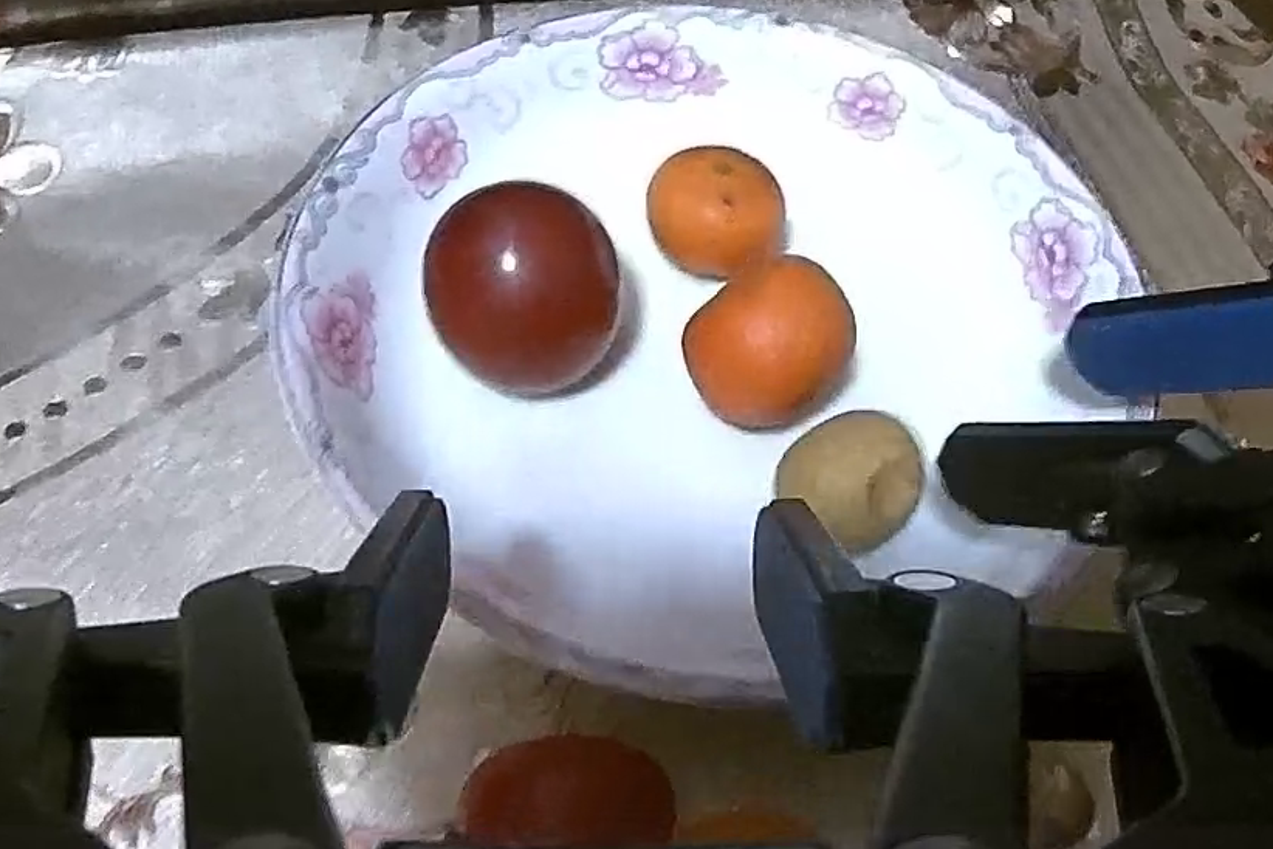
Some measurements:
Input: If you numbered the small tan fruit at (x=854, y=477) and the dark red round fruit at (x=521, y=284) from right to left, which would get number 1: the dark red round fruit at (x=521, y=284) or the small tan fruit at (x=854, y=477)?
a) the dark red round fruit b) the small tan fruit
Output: b
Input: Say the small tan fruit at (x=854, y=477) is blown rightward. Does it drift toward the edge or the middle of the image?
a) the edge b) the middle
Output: a
